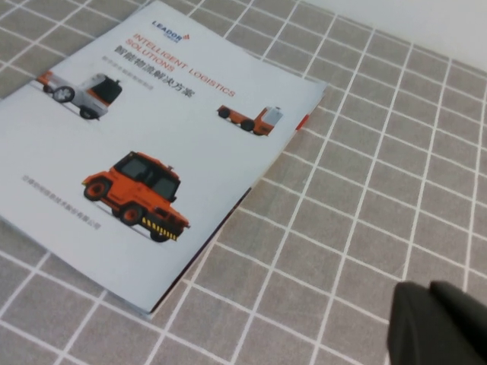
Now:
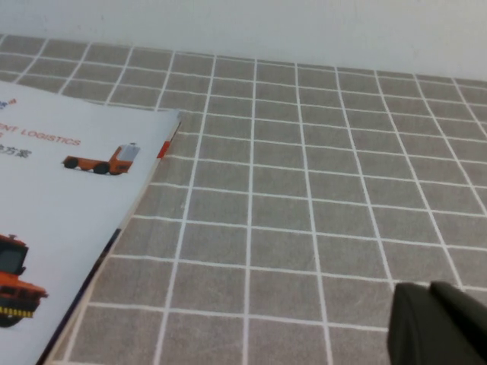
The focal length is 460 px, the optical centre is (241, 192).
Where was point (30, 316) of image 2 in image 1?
[175, 239]
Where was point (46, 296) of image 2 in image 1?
[188, 227]
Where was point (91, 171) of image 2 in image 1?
[239, 125]
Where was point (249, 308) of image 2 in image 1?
[336, 290]
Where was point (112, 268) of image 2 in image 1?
[238, 219]
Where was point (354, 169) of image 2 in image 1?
[470, 192]
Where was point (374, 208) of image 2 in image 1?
[473, 237]
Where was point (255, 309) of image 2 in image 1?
[340, 293]
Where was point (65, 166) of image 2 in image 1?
[219, 115]
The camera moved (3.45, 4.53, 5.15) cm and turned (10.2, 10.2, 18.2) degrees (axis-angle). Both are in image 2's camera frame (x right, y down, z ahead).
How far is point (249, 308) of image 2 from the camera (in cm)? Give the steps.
Same point in image 1: (336, 290)
Lens distortion: small
Corrected for the turn = (336, 290) rotated by (-10.2, -10.2, -18.2) degrees = (296, 352)
Disparity in x = 296 - 249 = 47 px
Pixels from centre = 296 - 241 = 55 px
Depth = (focal length * move right - pixels from centre * move ahead) / disparity = (460 * 3.45 - 55 * 5.15) / 47 = (1587 - 283.25) / 47 = 1303.75 / 47 = 27.7 cm
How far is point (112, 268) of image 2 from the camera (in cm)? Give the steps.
Same point in image 1: (238, 219)
Lens distortion: small
Corrected for the turn = (238, 219) rotated by (-10.2, -10.2, -18.2) degrees = (178, 316)
Disparity in x = 178 - 112 = 66 px
Pixels from centre = 178 - 241 = -63 px
Depth = (focal length * move right - pixels from centre * move ahead) / disparity = (460 * 3.45 - (-63) * 5.15) / 66 = (1587 - (-324.45)) / 66 = 1911.45 / 66 = 29.0 cm
